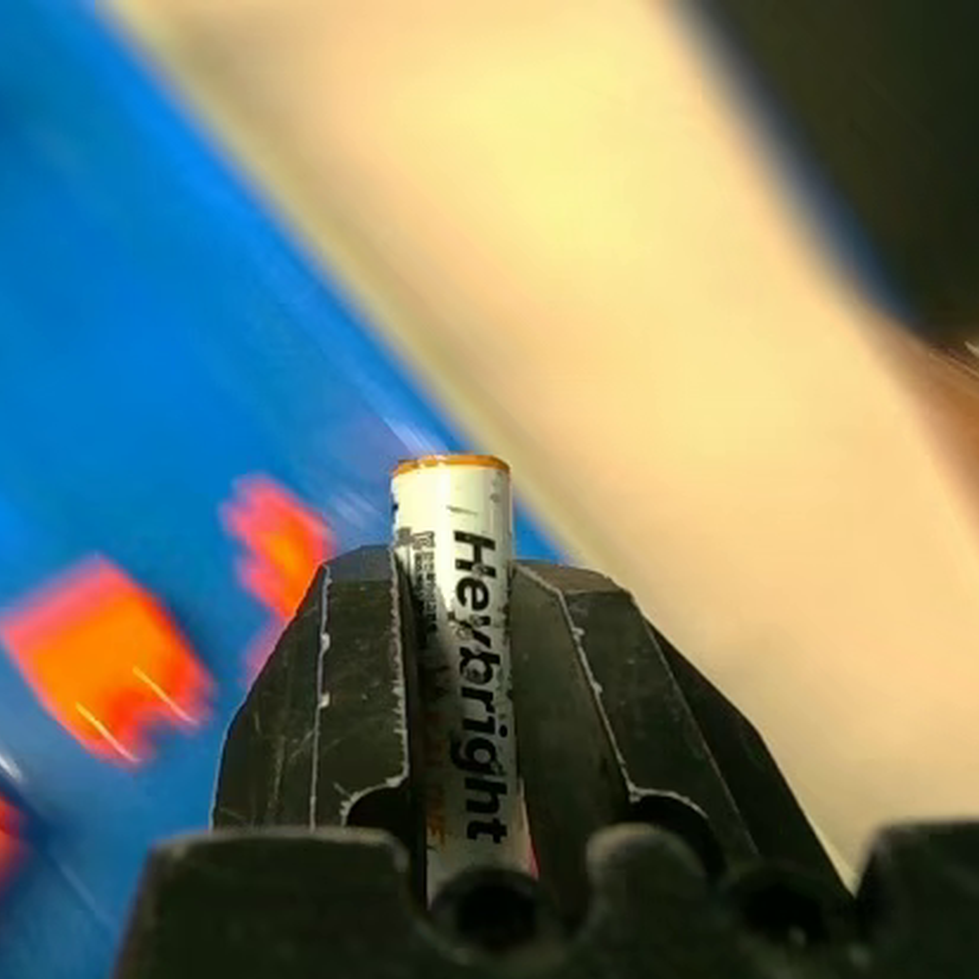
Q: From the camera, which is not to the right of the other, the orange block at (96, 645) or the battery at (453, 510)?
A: The orange block
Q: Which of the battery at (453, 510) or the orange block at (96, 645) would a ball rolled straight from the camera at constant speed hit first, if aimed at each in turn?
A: The battery
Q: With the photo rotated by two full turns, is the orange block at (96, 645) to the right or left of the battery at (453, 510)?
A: Left
